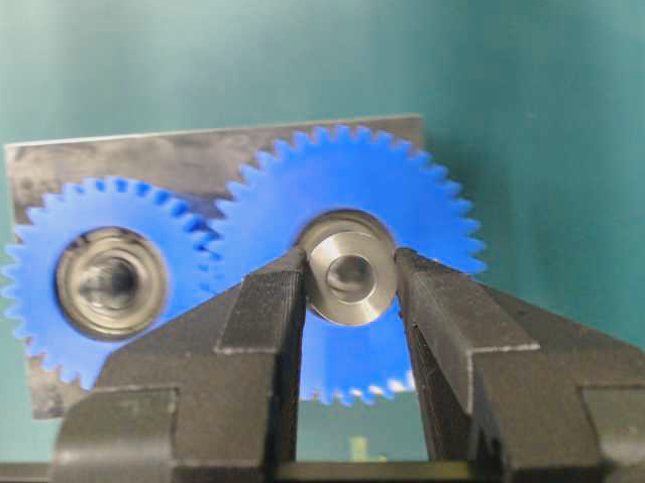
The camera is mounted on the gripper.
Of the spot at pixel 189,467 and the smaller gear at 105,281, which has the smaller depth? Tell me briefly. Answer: The nearer one is the spot at pixel 189,467.
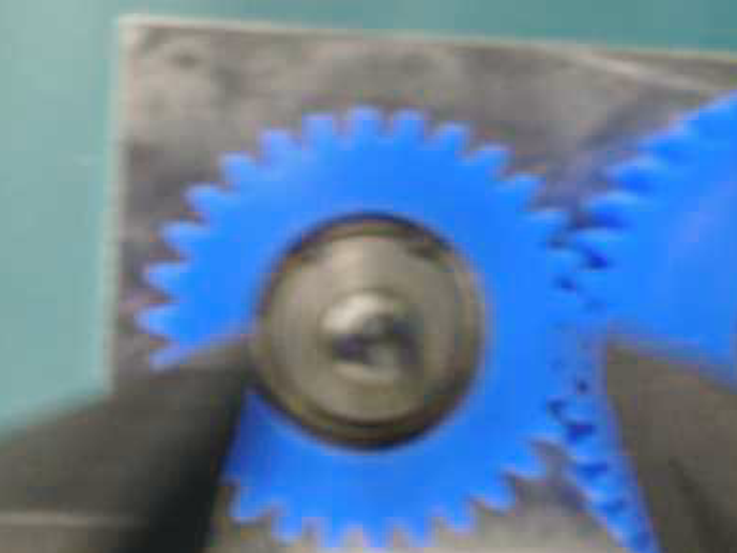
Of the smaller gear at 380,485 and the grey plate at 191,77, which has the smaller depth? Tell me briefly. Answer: The nearer one is the smaller gear.
